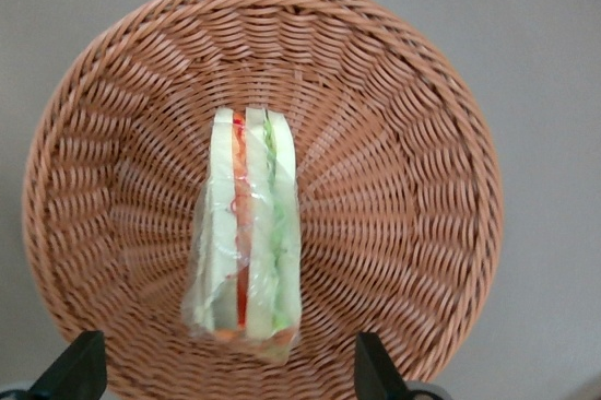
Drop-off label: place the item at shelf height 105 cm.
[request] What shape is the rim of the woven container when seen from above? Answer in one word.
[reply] Round
[request] How should the jaws travel relative to themselves to get to the sandwich at x=246, y=242?
[reply] right: 3mm, up: 26mm and forward: 47mm
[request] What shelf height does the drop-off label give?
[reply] The label gives a shelf height of 105 cm.
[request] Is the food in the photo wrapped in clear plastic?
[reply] Yes, it is wrapped in clear plastic.
[request] distance from fingertips to the basket at x=404, y=153?
[reply] 186mm
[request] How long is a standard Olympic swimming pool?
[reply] 50 metres
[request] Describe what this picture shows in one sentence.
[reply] A wrapped sandwich lies in a round brown wicker basket on a grey surface, with two dark gripper fingers at the bottom edge.
